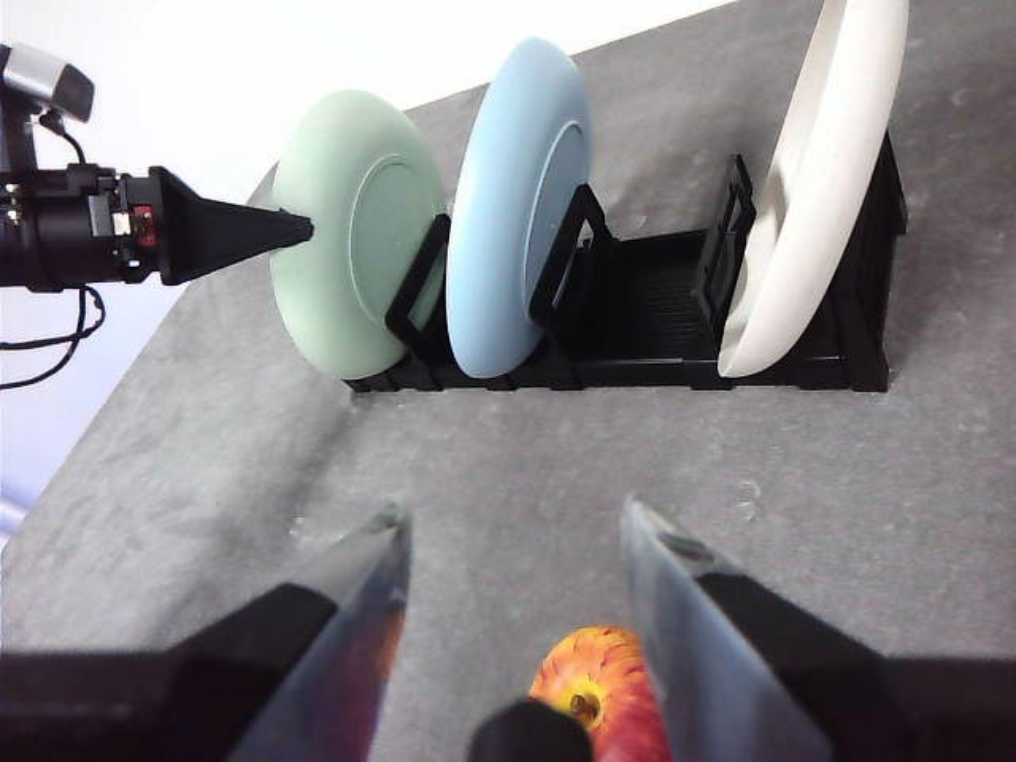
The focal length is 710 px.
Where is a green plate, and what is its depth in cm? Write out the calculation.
Pixel: (357, 170)
Edge pixels: (312, 363), (384, 101)
Size in the image = sqrt((384 - 312)**2 + (363 - 101)**2) = 272 px
True size ~ 18.2 cm
Distance from the camera = focal length * true size / size in the image = 710 * 18.2 / 272 = 47.5 cm
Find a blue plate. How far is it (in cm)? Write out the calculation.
Pixel: (527, 154)
Edge pixels: (465, 371), (561, 51)
Size in the image = sqrt((561 - 465)**2 + (371 - 51)**2) = 334 px
True size ~ 18.0 cm
Distance from the camera = focal length * true size / size in the image = 710 * 18.0 / 334 = 38.3 cm
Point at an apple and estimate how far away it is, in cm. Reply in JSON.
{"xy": [594, 678], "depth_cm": 28.5}
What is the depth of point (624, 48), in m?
0.68
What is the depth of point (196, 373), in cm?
76.4
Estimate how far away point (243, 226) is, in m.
0.40
